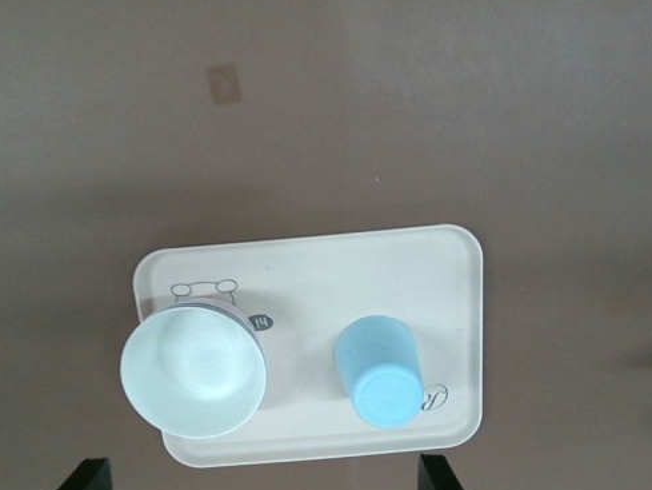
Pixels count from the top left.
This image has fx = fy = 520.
Q: Does the pale whitish cup seen at (x=194, y=371) have a width larger than 30 centimetres?
a. No
b. Yes
A: a
Q: Camera-wise, the light blue cup seen at (x=378, y=371) or the beige tray seen at (x=310, y=265), which is closer?
a. the light blue cup
b. the beige tray
A: a
